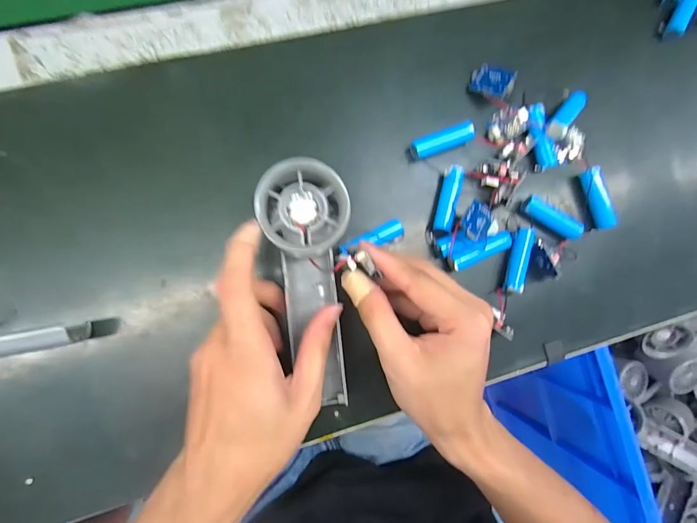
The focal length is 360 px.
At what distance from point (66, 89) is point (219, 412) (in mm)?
252

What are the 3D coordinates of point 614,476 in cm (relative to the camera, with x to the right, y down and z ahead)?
(32.9, 26.6, 44.6)

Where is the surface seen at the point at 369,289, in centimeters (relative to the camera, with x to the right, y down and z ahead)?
(1.3, 1.7, 22.5)

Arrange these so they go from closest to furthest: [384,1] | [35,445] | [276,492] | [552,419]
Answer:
[35,445], [384,1], [276,492], [552,419]

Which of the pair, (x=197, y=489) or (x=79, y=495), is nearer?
(x=197, y=489)

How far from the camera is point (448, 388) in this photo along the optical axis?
0.208 meters

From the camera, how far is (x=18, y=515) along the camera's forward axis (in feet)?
0.788

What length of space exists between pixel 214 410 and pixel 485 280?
8.93 inches

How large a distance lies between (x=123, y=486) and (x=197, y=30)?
340 millimetres

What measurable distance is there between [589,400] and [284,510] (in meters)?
0.386

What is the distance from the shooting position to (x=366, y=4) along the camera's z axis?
0.962 ft

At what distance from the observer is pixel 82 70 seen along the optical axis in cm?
26.4

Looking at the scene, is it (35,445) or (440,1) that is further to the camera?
(440,1)

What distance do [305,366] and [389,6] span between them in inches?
11.39

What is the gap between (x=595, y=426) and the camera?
1.505 ft

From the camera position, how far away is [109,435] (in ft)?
0.859

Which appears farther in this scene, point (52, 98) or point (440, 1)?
point (440, 1)

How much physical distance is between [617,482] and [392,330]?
0.441m

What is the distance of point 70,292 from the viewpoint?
272 mm

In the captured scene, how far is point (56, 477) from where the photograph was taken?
0.248m

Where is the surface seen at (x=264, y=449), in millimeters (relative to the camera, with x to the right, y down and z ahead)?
(-46, 103, 198)

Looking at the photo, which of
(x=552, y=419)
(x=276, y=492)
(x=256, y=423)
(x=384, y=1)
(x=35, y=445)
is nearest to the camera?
(x=256, y=423)

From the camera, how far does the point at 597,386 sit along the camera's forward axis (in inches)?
17.10
